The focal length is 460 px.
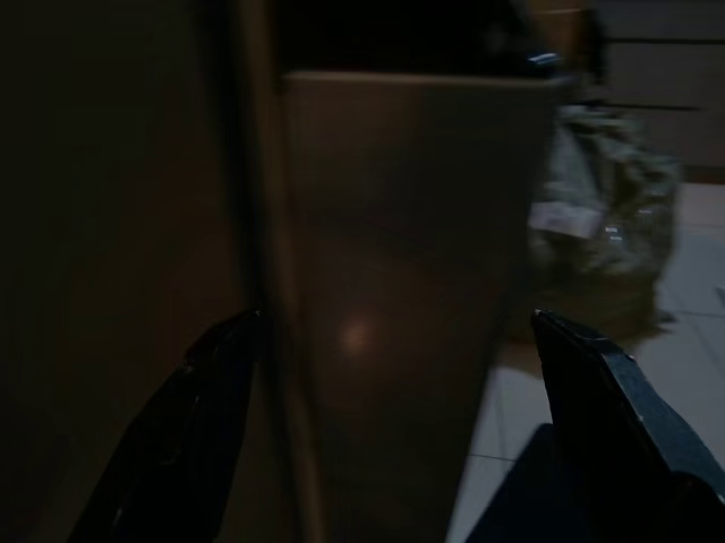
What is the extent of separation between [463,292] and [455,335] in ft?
0.046

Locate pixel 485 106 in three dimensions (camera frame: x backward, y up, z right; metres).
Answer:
(-0.077, 0.028, 0.021)

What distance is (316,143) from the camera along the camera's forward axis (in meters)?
0.084

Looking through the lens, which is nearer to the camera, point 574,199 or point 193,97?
point 193,97

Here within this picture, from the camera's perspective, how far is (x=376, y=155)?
0.276 feet

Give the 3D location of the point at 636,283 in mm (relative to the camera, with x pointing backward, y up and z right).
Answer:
(-977, -27, 600)

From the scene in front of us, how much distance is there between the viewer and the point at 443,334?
110 mm

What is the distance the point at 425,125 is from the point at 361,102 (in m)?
0.012

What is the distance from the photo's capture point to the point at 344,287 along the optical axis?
0.344ft

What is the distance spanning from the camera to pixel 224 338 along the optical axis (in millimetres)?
91

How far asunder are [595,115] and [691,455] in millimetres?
1166

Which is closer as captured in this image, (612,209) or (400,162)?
(400,162)

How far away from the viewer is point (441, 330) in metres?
0.109

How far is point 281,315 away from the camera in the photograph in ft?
0.364

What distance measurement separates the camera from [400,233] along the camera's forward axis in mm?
94

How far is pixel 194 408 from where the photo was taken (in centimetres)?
7.2

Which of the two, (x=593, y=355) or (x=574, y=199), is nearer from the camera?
(x=593, y=355)

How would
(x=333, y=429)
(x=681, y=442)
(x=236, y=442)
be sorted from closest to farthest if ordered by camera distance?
(x=681, y=442) → (x=236, y=442) → (x=333, y=429)

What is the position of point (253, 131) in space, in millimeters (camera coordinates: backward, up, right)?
(-85, 26, -20)

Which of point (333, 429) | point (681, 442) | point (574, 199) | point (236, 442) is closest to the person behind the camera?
point (681, 442)

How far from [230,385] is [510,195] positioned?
65 millimetres

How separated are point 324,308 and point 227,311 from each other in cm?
2.7

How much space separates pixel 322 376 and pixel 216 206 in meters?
0.054
